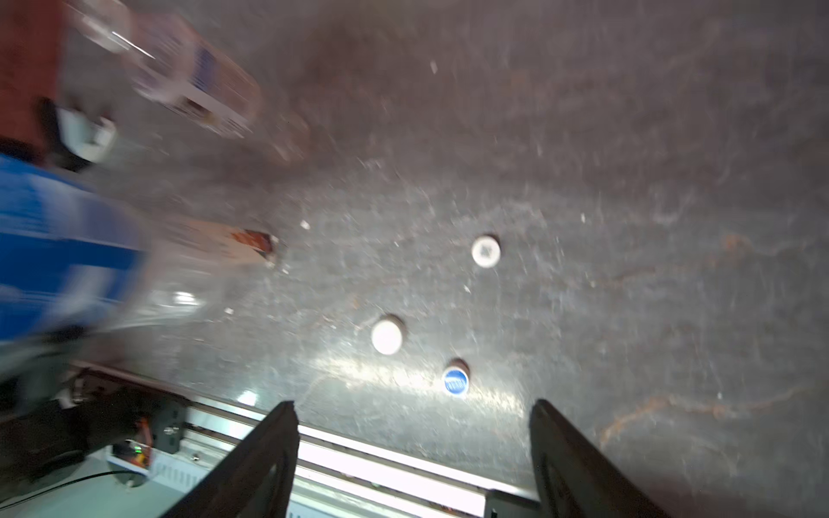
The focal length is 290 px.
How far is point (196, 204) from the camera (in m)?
0.42
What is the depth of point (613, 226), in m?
0.30
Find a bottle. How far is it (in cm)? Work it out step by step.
Location: (179, 72)
Endpoints: (137, 91), (191, 27)
Size in pixels = √((191 − 137)² + (91 − 27)²) = 84 px
True size ≈ 6.1 cm
Distance from the camera = focal length × true size ÷ size in pixels = 290 × 6.1 ÷ 84 = 21.1 cm
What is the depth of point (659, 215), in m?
0.29
